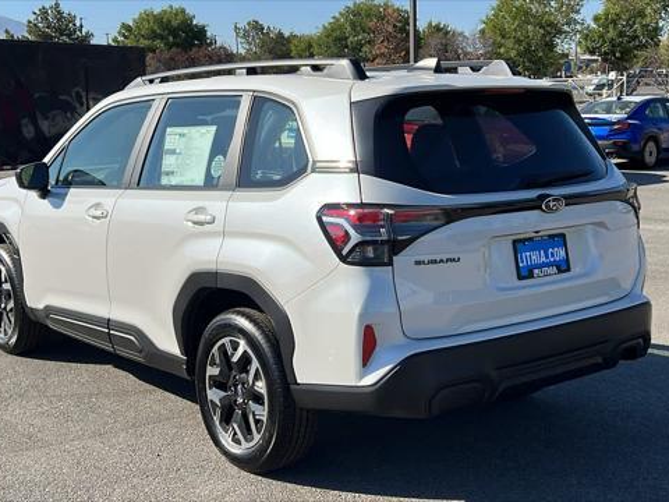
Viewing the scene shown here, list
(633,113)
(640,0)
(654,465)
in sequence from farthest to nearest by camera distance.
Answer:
(640,0), (633,113), (654,465)

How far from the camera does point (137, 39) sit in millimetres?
74409

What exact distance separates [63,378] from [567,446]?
3.15m

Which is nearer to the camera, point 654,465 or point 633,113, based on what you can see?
point 654,465

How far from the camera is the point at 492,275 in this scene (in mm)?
3867

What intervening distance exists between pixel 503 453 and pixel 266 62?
2.30 m

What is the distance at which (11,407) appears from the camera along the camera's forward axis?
5300 mm

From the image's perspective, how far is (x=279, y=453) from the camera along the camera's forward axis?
4.13 metres

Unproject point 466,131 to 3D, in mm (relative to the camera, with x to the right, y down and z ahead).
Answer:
(574, -519, 4032)

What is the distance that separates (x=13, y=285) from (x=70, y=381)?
780 millimetres

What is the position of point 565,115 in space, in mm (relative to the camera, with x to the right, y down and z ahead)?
(1123, -662, 4505)

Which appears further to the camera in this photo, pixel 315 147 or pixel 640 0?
pixel 640 0

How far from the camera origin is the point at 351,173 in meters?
3.76

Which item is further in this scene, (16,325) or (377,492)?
(16,325)

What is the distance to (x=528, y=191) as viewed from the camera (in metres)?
4.02

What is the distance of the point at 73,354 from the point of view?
253 inches

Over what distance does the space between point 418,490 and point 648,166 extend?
16.5 m

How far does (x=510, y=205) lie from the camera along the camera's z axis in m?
3.91

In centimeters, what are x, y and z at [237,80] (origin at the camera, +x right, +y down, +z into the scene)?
(-48, -85, 463)

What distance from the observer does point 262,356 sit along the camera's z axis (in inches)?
159

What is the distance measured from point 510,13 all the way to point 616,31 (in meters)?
6.67

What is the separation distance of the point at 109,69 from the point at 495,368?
63.8 feet

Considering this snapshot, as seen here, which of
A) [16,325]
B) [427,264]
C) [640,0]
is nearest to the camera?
[427,264]
